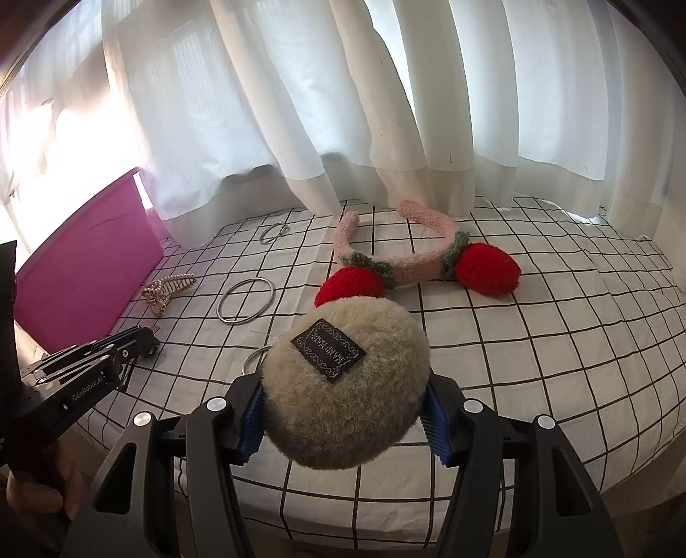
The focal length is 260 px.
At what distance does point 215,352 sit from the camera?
0.765 ft

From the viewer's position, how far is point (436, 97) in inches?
8.99

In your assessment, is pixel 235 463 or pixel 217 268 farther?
pixel 217 268

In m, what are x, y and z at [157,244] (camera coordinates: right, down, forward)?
(-0.359, -0.093, 0.405)

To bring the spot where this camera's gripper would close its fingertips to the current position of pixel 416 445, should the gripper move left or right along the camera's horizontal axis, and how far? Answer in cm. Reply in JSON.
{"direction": "right", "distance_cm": 4.5}

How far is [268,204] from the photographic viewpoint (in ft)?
1.441

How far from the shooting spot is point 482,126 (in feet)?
0.911

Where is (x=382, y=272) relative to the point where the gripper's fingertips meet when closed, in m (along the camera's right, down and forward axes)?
(0.032, -0.054, 0.106)

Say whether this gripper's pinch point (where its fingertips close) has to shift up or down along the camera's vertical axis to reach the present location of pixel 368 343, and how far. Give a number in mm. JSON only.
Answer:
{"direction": "up", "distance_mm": 19}

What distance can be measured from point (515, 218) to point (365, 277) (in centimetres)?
25.9

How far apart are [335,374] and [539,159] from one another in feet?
1.482

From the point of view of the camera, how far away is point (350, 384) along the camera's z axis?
0.267 ft

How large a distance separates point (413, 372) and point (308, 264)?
0.236 m

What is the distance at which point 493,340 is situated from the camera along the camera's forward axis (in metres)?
0.190

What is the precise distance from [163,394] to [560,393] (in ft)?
1.149

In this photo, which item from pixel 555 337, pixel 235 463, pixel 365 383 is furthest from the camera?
pixel 555 337

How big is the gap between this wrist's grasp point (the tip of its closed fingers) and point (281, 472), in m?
0.097

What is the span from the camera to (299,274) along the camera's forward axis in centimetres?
29.5

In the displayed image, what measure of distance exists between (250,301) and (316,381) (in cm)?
21.9

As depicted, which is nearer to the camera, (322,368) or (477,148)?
(322,368)

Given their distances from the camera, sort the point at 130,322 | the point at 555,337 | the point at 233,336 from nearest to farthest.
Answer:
the point at 555,337 < the point at 233,336 < the point at 130,322

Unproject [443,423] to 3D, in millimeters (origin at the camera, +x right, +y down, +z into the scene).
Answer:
(31, 41, 73)

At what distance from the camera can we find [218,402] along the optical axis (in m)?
0.075

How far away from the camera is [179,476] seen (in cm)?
14.2

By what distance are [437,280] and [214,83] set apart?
46.0cm

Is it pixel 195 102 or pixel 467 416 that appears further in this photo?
pixel 195 102

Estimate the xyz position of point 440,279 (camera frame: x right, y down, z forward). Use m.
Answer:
(0.093, -0.013, 0.249)
